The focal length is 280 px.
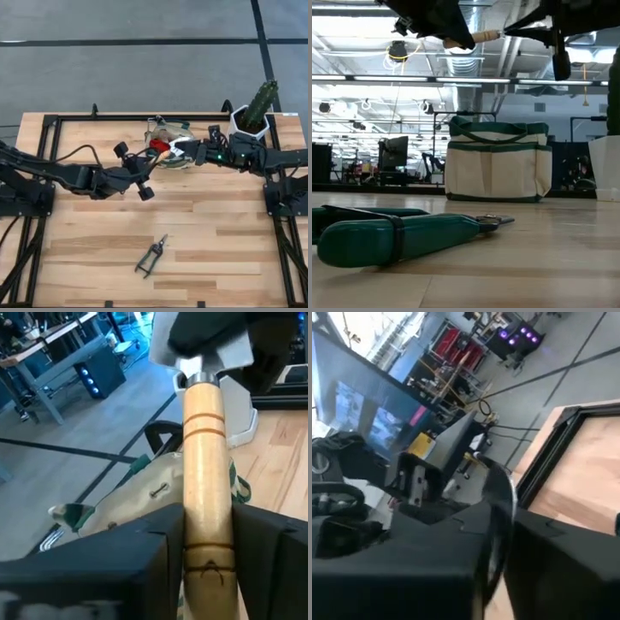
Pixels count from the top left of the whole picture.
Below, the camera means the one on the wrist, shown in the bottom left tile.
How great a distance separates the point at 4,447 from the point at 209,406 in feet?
12.839

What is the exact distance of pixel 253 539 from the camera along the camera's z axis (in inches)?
3.03

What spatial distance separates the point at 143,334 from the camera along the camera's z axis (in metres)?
4.616

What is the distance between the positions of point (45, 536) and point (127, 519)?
1.843 metres

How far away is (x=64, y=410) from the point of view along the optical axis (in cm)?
372.6

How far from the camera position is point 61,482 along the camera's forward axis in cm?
240.5

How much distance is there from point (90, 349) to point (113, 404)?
0.827m

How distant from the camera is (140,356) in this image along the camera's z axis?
4167 mm

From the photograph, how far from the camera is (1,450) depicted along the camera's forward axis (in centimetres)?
352.6

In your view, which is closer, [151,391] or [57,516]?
[57,516]

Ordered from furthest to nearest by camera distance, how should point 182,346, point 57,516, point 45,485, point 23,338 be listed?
point 23,338 → point 45,485 → point 57,516 → point 182,346

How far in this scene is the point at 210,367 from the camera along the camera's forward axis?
12.9cm

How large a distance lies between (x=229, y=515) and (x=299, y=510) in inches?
12.80

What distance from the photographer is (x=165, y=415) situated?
256.8 centimetres

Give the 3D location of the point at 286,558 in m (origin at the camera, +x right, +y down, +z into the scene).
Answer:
(0.030, 0.021, 0.060)

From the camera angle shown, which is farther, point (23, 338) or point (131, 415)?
point (23, 338)

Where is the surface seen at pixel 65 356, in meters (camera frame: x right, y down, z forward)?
(-1.070, -1.329, 3.472)
